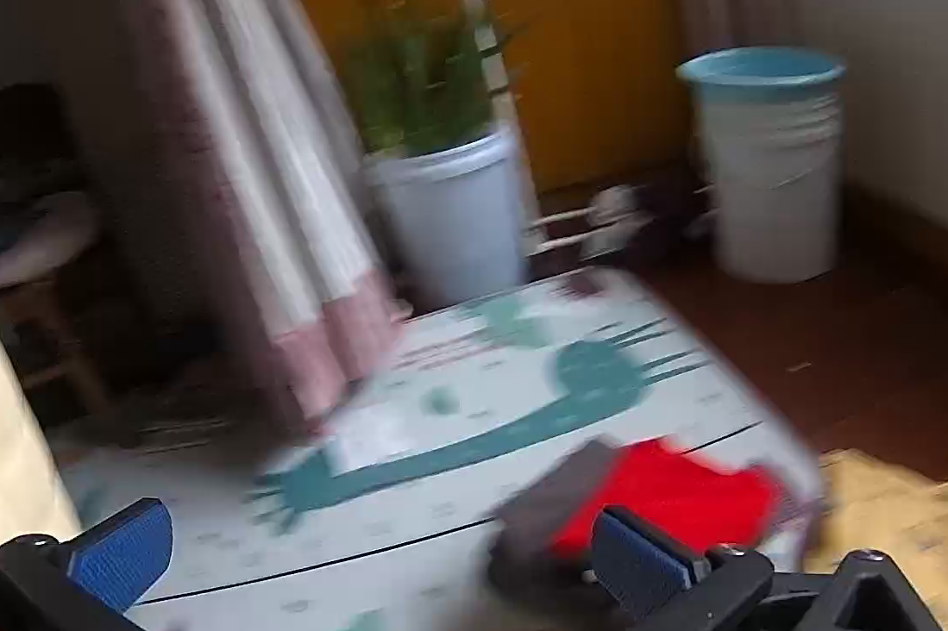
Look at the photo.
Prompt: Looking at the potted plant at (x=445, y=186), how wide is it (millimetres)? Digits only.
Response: 318

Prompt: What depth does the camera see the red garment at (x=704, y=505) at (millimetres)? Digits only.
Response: 549

